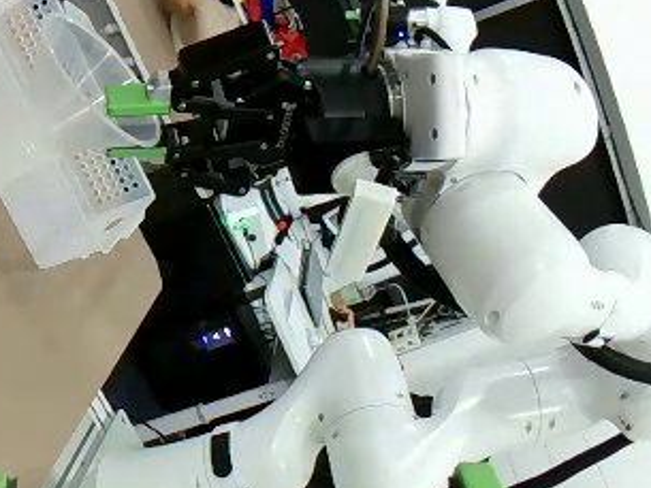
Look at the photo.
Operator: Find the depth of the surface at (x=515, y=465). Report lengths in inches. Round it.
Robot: 140 in.
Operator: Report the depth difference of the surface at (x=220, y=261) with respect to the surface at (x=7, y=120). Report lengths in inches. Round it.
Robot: 61 in.
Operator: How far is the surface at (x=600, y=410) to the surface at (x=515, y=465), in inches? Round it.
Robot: 116 in.
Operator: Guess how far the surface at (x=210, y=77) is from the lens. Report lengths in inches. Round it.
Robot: 18 in.
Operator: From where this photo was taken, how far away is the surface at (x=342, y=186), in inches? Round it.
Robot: 19 in.
